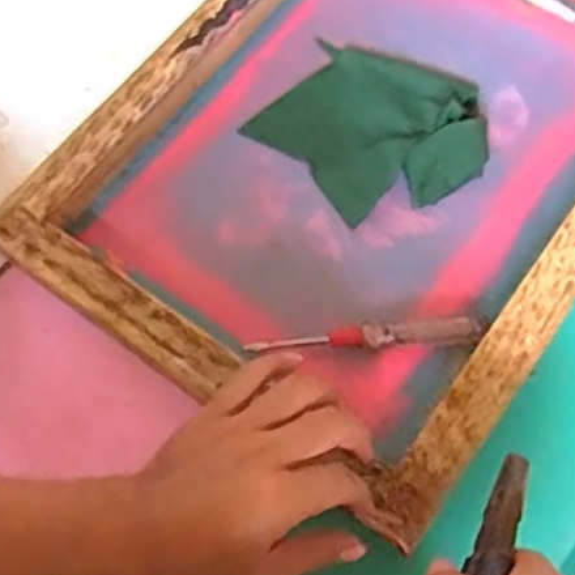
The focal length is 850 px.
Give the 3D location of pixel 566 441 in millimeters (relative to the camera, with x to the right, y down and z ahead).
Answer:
(187, 103, 563)

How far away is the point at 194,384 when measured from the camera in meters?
0.553

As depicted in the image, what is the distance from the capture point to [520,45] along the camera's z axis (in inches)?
26.71

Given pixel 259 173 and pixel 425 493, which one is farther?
pixel 259 173

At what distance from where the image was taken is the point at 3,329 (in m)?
0.593

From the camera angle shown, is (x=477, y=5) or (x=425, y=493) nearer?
(x=425, y=493)

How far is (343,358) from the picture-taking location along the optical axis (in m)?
0.588

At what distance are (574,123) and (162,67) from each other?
0.326 m

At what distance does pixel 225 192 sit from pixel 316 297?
0.106 m

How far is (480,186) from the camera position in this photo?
634 mm

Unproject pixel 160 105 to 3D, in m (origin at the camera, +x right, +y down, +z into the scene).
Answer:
(-0.098, -0.140, 0.655)

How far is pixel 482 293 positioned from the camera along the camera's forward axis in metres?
0.602

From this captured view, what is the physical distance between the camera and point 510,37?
681 mm

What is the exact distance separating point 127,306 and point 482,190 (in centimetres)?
27.5

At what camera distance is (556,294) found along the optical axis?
0.568 metres

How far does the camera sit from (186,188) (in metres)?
0.642

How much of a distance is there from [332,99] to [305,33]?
3.54 inches

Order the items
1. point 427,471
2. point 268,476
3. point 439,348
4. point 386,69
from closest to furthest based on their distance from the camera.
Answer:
point 268,476 → point 427,471 → point 439,348 → point 386,69

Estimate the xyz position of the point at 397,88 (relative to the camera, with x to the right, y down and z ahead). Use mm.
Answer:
(85, -153, 648)

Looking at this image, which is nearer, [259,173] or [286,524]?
[286,524]

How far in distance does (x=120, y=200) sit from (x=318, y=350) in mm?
190

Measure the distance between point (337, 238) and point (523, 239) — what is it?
0.135 m

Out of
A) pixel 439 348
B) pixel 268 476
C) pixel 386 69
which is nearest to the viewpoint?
pixel 268 476
